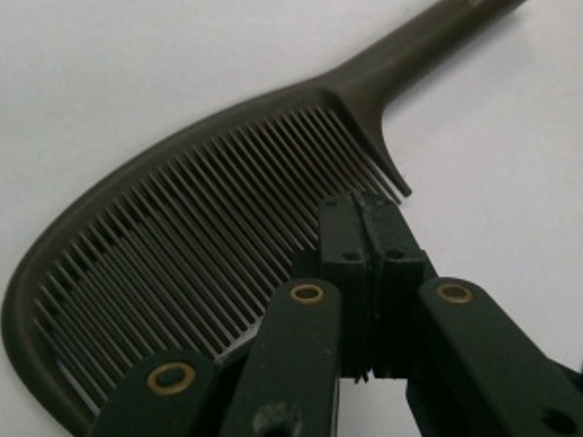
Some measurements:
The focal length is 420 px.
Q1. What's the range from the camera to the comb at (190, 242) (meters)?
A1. Maybe 0.099m.

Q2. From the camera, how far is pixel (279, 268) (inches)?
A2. 4.0in, roughly.

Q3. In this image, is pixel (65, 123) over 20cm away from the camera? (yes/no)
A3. No

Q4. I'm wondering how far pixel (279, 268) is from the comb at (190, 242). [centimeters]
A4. 2.2cm or so.

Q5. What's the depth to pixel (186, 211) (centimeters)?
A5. The camera is 10.2cm from pixel (186, 211).

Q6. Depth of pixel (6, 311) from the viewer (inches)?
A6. 3.8in or so.

